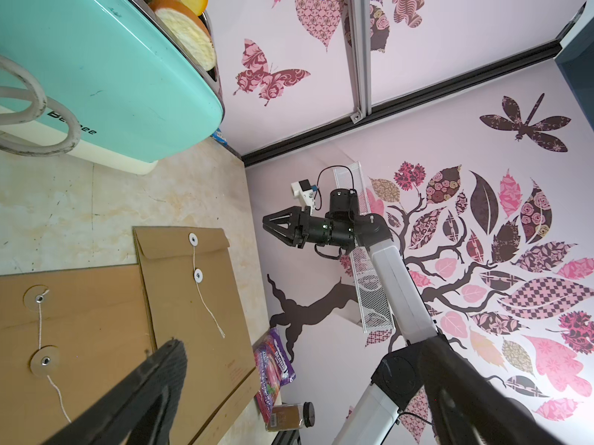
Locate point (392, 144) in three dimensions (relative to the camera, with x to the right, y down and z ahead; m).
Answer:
(0.296, -0.228, 0.763)

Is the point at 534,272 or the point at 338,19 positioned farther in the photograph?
the point at 534,272

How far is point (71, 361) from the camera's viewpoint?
0.26 metres

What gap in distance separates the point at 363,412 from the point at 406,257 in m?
0.42

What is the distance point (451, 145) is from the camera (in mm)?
716

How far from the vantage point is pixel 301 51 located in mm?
525

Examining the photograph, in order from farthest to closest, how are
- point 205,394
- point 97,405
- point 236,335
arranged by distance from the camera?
point 236,335, point 205,394, point 97,405

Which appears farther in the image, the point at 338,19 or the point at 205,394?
the point at 338,19

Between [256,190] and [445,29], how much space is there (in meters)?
0.65

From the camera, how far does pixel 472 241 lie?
66.7 centimetres

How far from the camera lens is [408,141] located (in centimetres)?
75.1

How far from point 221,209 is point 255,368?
356mm

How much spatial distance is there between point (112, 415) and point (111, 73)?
0.26 metres

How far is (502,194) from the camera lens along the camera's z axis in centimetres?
66.3

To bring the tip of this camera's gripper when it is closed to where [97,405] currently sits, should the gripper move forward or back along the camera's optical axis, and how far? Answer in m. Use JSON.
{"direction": "back", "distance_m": 0.028}

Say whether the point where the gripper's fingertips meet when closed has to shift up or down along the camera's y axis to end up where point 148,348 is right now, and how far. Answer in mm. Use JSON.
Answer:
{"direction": "down", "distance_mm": 112}

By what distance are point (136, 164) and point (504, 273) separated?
839 millimetres

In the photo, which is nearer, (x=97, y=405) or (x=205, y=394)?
(x=97, y=405)

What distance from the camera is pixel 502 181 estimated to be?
2.190 feet

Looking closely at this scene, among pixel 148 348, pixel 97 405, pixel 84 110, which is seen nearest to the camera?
pixel 97 405

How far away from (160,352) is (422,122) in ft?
2.80

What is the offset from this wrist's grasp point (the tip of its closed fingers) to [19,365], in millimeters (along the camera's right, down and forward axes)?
(-245, 70, 129)

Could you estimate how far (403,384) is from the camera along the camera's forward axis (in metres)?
0.39

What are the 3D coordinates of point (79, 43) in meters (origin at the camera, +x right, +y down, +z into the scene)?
(-0.171, -0.132, 0.194)

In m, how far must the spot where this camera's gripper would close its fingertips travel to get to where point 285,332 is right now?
0.74

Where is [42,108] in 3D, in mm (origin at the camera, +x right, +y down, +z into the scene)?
(-169, -71, 165)

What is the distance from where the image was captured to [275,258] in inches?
32.30
